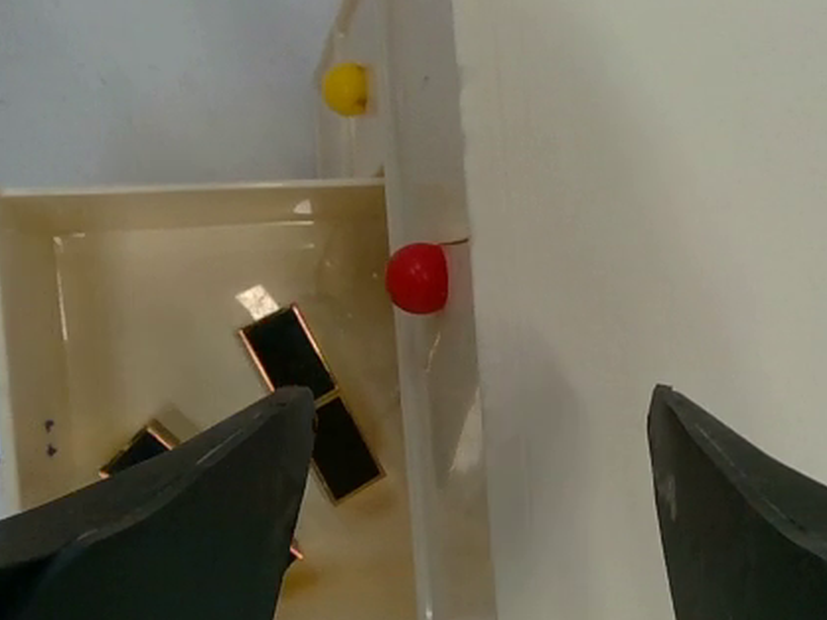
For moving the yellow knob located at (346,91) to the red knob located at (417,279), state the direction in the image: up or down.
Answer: Down
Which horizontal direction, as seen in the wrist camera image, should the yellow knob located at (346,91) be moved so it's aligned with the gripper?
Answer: Right
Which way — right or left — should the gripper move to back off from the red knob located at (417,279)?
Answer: Right
